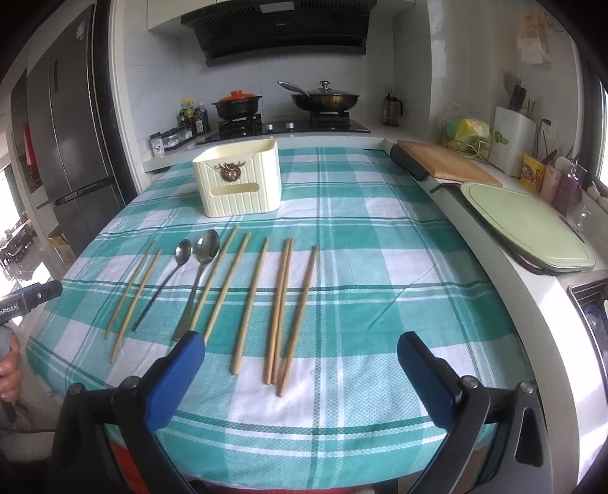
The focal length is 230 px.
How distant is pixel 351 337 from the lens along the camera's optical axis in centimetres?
24.0

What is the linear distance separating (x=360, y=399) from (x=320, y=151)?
2.552 feet

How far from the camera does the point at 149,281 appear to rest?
322mm

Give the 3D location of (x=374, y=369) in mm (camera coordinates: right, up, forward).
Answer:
(74, -106, 208)

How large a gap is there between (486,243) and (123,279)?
60.2 centimetres

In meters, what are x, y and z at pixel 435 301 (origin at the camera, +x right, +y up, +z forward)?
(0.174, -0.050, 0.263)

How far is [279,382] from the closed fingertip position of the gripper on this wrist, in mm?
110

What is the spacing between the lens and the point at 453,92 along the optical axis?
2.015 feet

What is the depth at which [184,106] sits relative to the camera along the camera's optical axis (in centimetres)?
102.7

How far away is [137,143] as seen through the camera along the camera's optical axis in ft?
2.43

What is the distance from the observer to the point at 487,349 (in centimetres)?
19.6

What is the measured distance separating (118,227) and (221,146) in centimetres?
34.9

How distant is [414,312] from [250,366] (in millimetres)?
198

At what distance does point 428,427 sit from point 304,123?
1.22m

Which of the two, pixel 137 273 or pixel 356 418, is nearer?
pixel 356 418

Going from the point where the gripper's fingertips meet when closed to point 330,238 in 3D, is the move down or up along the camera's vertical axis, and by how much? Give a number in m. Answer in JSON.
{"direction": "up", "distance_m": 0.077}

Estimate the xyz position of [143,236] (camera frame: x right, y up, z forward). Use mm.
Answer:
(-342, 58, 426)

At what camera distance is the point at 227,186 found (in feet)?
1.35

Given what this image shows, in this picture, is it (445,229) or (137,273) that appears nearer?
(137,273)

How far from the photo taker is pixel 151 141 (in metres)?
0.80

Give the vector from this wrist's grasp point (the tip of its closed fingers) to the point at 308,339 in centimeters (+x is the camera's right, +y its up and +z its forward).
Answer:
(0.8, -4.6, 11.2)

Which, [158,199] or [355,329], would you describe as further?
[158,199]

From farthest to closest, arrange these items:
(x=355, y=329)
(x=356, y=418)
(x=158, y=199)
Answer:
(x=158, y=199), (x=355, y=329), (x=356, y=418)

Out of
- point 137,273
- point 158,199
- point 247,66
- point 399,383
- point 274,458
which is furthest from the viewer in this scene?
point 247,66

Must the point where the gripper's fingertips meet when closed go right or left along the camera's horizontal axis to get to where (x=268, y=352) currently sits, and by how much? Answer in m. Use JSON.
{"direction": "left", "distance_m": 0.034}

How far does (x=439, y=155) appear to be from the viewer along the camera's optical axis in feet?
1.72

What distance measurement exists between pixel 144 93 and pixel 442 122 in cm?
130.8
